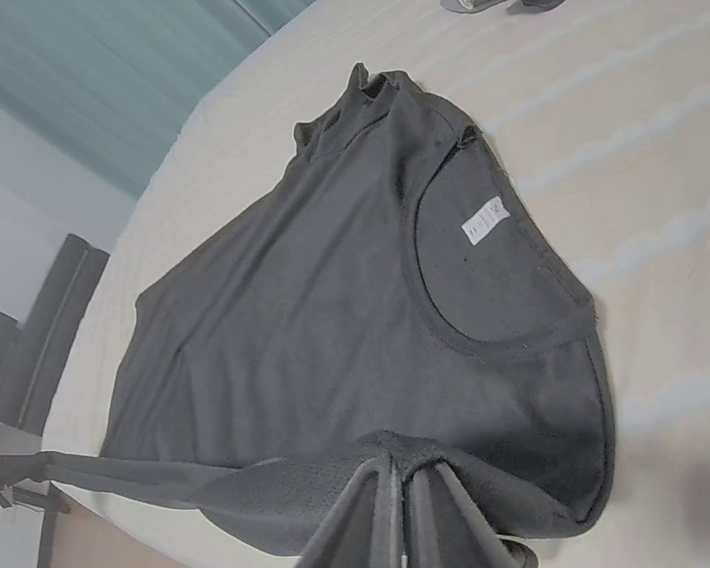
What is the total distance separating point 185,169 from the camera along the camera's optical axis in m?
0.92

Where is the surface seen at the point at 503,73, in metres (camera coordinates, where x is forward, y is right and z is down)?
(0.291, 0.130, -0.187)

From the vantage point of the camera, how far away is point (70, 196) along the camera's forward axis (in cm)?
214.9

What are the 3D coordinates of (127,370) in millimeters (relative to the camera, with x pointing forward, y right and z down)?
(539, -352, 135)

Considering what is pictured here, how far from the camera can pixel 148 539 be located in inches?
13.15

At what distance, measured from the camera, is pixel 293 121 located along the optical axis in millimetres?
554

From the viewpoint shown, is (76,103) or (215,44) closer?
(215,44)

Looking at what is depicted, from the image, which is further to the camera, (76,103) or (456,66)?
(76,103)

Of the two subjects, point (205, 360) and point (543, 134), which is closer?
point (543, 134)

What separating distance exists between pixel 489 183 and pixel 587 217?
7.5cm

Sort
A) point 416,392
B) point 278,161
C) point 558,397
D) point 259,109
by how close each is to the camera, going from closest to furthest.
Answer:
1. point 558,397
2. point 416,392
3. point 278,161
4. point 259,109

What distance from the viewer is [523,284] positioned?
7.68 inches

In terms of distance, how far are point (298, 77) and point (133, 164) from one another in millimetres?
2114

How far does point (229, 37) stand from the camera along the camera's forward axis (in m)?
1.50

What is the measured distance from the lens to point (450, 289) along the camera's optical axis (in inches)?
9.01

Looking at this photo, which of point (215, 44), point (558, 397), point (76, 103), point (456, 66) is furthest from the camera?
point (76, 103)

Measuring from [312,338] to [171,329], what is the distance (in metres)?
0.28

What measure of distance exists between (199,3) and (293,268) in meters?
1.69

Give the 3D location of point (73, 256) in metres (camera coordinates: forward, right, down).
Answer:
(2.130, -1.805, -0.155)

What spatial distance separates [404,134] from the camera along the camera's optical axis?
31.9 cm

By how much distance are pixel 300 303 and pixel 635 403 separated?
0.822 ft

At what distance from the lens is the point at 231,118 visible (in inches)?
33.95

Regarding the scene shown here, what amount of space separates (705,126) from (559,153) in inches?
3.71
